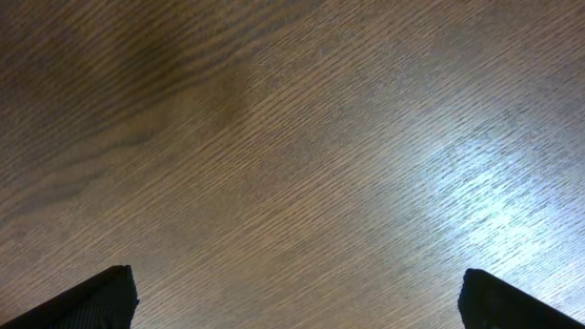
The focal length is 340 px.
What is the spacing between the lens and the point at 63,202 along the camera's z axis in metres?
0.192

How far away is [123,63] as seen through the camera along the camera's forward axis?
171 mm

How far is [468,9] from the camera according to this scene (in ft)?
0.550

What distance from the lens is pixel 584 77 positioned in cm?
17.8

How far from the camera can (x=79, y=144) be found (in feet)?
0.599

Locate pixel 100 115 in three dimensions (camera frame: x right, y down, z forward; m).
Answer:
(-0.101, -0.026, 0.178)

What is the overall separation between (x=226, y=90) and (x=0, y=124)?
0.121m

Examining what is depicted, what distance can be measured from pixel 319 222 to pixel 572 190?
149 millimetres

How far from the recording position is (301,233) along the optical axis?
0.656ft

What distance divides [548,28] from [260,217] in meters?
0.181

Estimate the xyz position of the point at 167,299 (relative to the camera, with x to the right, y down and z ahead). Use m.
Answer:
(-0.077, 0.083, 0.211)

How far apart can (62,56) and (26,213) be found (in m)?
0.093

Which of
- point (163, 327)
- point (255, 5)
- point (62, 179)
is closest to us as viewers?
point (255, 5)

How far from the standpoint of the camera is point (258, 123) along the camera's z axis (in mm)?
181

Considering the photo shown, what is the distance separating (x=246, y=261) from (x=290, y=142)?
77mm

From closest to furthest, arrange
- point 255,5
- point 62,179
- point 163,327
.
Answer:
point 255,5
point 62,179
point 163,327

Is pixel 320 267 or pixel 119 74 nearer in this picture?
pixel 119 74

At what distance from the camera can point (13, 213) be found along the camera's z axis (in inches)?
7.60

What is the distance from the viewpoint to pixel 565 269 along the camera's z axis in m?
0.211

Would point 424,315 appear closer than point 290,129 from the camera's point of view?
No

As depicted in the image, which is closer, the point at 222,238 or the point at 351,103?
the point at 351,103

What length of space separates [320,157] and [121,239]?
12.5cm

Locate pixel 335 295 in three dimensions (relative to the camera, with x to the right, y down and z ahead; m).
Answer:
(0.027, 0.082, 0.213)
